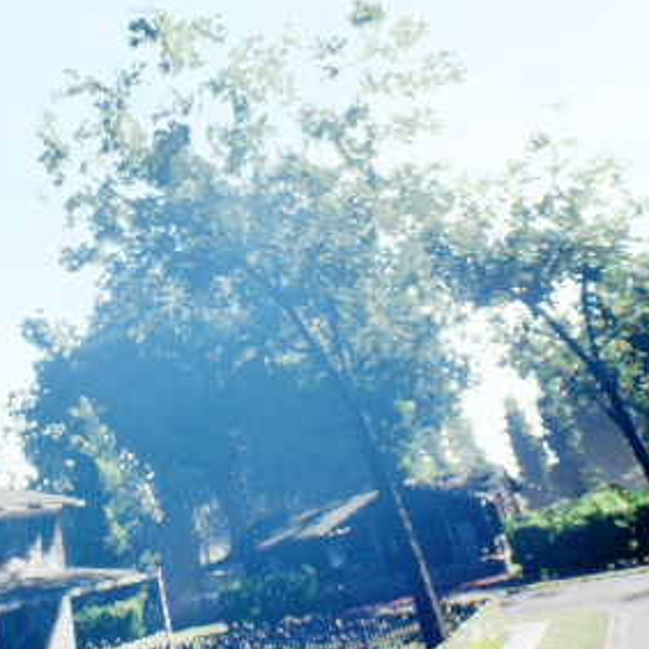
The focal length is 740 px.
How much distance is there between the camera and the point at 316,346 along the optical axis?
28.2m

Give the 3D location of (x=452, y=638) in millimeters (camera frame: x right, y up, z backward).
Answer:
(3073, -8348, -21943)

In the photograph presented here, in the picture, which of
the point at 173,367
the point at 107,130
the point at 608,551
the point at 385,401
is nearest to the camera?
the point at 107,130

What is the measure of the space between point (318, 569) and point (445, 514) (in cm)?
1068

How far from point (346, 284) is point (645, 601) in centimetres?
1541

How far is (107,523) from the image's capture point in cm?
5770

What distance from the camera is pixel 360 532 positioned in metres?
59.2

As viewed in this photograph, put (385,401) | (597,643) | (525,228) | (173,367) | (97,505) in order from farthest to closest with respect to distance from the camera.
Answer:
(385,401) > (173,367) > (97,505) > (525,228) > (597,643)

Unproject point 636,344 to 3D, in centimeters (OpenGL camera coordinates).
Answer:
(2082, -102, -5771)

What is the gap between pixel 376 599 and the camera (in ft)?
165

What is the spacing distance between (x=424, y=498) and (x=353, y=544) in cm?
914

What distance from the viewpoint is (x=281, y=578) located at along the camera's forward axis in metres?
48.5

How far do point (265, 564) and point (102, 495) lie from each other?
14.1 m

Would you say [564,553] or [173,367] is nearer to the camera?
[564,553]

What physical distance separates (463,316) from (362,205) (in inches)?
1548

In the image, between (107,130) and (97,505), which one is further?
(97,505)

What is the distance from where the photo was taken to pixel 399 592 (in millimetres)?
51941

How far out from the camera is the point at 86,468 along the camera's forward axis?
193 feet

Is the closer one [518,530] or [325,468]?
[518,530]

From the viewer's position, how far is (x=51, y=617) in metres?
31.5

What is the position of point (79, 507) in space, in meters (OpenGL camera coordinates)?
(-19.67, -14.45, -57.02)

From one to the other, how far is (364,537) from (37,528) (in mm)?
31415

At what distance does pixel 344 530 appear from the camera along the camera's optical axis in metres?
59.6
